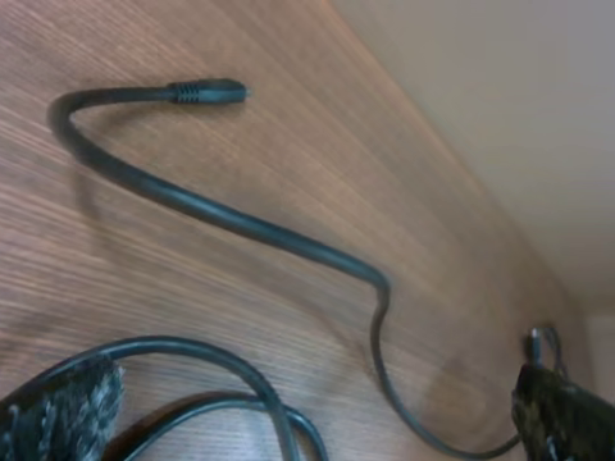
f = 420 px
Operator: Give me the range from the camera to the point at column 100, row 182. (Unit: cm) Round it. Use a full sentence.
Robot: The depth at the point at column 100, row 182 is 16 cm.
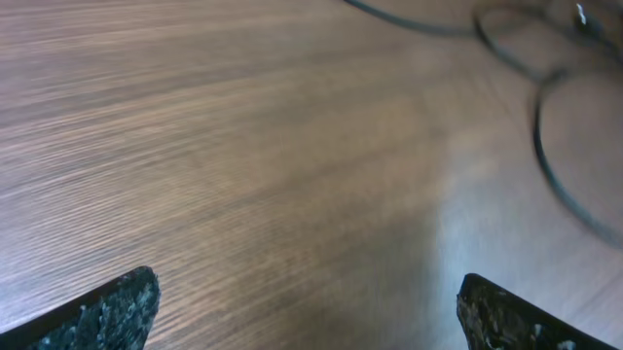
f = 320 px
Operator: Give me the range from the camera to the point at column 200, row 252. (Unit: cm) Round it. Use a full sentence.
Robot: The depth at the point at column 200, row 252 is 19 cm.
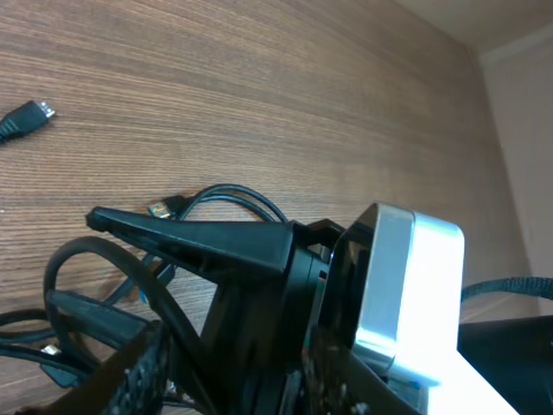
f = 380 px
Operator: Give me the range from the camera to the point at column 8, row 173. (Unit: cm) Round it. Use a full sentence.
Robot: The depth at the point at column 8, row 173 is 21 cm.
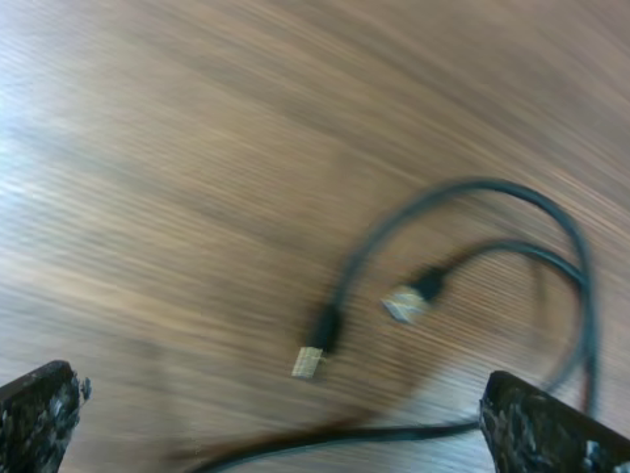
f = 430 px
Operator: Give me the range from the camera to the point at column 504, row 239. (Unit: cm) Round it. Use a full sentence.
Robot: The depth at the point at column 504, row 239 is 23 cm.
